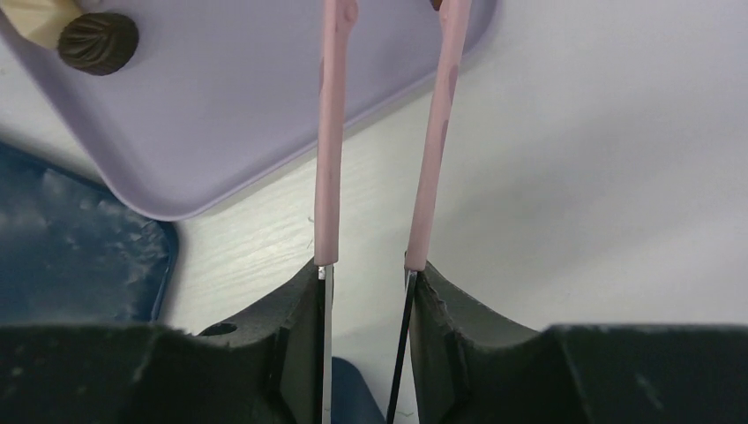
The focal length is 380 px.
> how much left or right till im lined up with the chocolate at <97, 44>
(Unit: centimetres)
Left by 13.3 cm
> How far from the camera would you say the chocolate at <97, 44> is (centimetres)?
~18.5 cm
